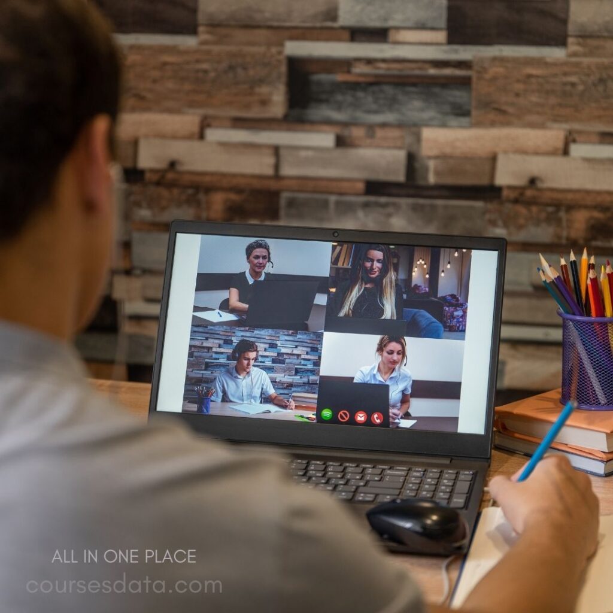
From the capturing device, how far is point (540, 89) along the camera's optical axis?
1.73 metres

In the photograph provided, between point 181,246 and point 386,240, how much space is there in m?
0.30

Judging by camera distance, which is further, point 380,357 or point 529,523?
point 380,357

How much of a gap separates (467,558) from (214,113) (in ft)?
4.62

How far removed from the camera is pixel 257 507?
41cm

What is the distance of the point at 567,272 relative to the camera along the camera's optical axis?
111cm

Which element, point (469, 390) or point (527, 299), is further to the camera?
point (527, 299)

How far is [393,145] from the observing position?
1.80 m

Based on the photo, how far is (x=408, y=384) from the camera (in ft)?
3.31

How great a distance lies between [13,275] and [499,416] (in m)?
0.82

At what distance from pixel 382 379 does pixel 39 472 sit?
2.24 ft

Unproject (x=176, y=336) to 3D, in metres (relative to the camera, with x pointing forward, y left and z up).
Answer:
(1.06, 0.19, -0.04)

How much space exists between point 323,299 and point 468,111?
0.93m

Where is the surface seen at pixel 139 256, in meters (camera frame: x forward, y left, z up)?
(1.93, 0.44, 0.13)

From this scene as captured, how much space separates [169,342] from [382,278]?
1.06ft

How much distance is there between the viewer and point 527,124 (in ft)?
5.71

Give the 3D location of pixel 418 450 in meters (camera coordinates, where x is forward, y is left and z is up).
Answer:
(0.99, -0.15, -0.20)

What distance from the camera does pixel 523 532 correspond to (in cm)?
72

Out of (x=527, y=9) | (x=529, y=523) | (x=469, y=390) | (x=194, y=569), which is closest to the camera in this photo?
(x=194, y=569)

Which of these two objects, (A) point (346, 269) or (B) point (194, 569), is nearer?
(B) point (194, 569)

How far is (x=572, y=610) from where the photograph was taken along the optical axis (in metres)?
0.65

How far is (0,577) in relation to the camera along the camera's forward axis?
39cm

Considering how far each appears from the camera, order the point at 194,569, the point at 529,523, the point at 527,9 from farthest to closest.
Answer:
the point at 527,9
the point at 529,523
the point at 194,569
